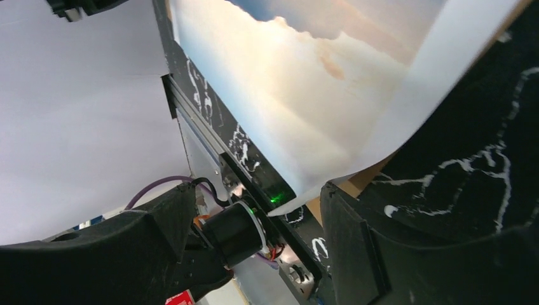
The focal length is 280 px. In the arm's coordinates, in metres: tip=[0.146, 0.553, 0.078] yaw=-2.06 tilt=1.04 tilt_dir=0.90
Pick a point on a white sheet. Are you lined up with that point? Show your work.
White sheet: at (330, 90)
Going straight down, the gripper lands at: (326, 156)
Offset right in the image ≈ -0.006 m
Offset up in the image ≈ 0.042 m
Image right, in the arm's axes = (cos(yaw), sin(yaw)) = (cos(-2.06), sin(-2.06)) = (-0.470, -0.883)
Image up, in the arm's axes = (-sin(yaw), cos(yaw)) = (0.883, -0.470)
Move = offset right × image right + offset up × image up = -0.006 × (-0.470, -0.883) + 0.042 × (0.883, -0.470) = (0.040, -0.014) m
Target = tip + move = (0.146, 0.553) + (0.040, -0.014) = (0.186, 0.539) m
Length of the move = √(0.040² + (-0.014)²) = 0.042 m
Lined up (within 0.02 m)? 0.042 ≥ 0.02, so no
